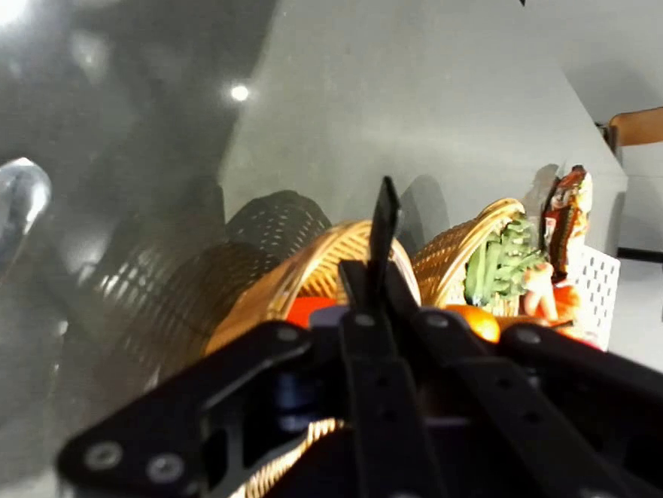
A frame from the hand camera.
Say the depth of the point at (444, 413). (in centimeters) Answer in a sentence.
=> The camera is 11.2 cm from the point at (444, 413).
What's the distance to the point at (140, 87) from the camera position? (in centimeters) Tell me briefly.
=> Around 20.1 cm.
Need the closer of the point at (199, 443) and the point at (127, 93) to the camera. Answer in a sentence.
=> The closer one is the point at (199, 443).
